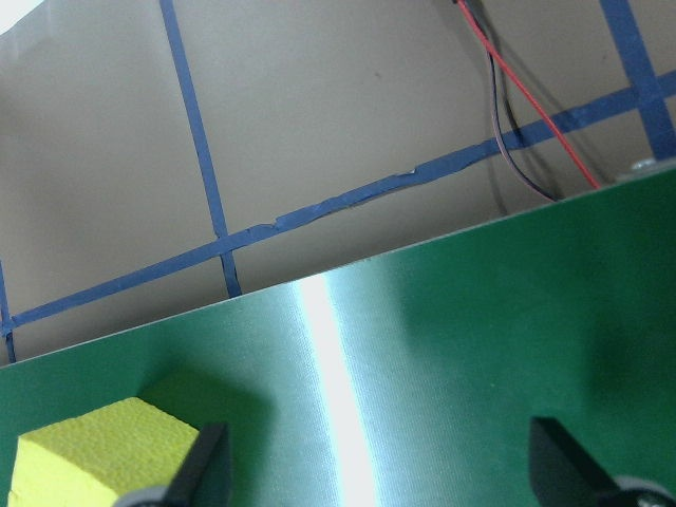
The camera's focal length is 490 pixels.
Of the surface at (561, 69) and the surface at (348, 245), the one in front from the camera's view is the surface at (561, 69).
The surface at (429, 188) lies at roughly 0.254 m from the camera.
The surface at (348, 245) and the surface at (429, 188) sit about 0.055 m from each other.
